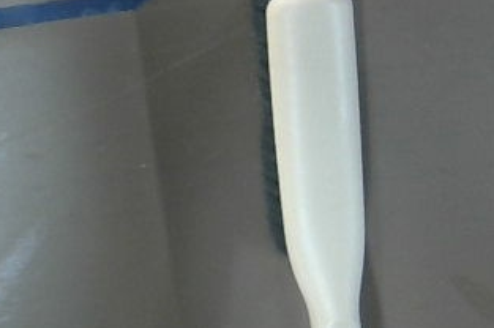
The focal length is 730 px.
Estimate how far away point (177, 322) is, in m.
0.433
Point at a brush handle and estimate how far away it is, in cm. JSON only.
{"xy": [310, 21], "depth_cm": 35.1}
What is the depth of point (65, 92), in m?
0.399
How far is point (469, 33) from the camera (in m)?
0.392
